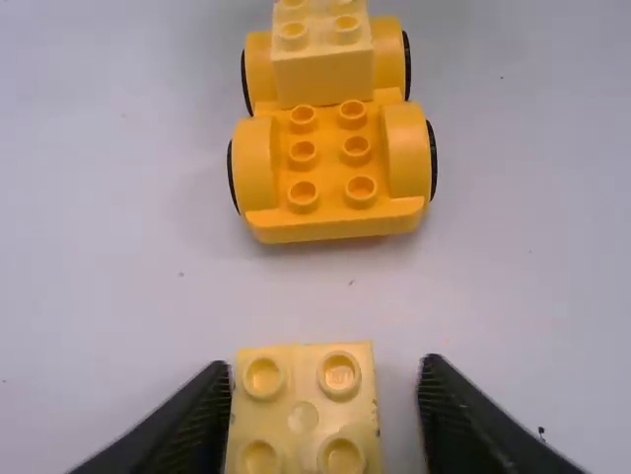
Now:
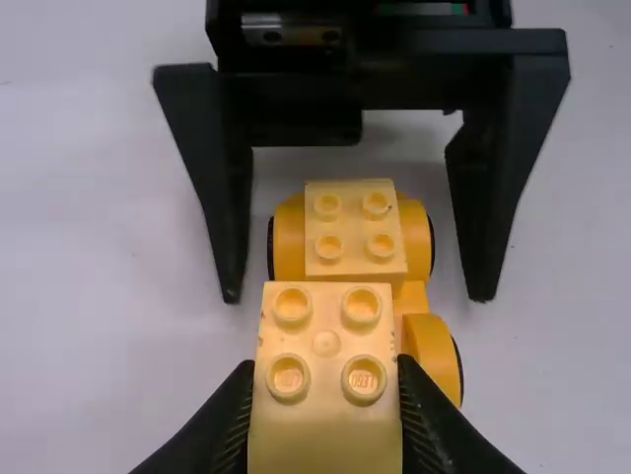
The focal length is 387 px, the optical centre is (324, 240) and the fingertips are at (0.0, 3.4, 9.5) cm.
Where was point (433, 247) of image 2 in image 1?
[407, 61]
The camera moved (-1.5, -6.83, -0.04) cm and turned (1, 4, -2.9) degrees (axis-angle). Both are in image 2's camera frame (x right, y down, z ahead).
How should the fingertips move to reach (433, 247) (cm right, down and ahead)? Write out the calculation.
Match in image 1: (407, 61)
Lens distortion: small
With the camera's turn undone = (407, 61) rotated by (-1, -4, 2.9) degrees = (387, 75)
Shift in y = 75 − 247 = -172 px
Pixels from centre = 75 − 240 = -165 px
Depth = (focal length × move down − pixels from centre × move ahead) ÷ shift = (387 × (-6.83) − (-165) × (-0.04)) ÷ (-172) = (-2643.21 − 6.6) ÷ (-172) = -2649.81 ÷ (-172) = 15.4 cm
Right of the camera = (x − centre x) × depth ÷ focal length = (433 − 324) × 15.4 ÷ 387 = 4.3 cm
Down from the camera = (y − centre y) × depth ÷ focal length = (247 − 240) × 15.4 ÷ 387 = 0.3 cm
Offset = (right, down, depth) − fingertips = (4.3, 0.3, 15.4) − (0.0, 3.4, 9.5) = (4.3, -3.1, 5.9) cm
Between the fingers? no
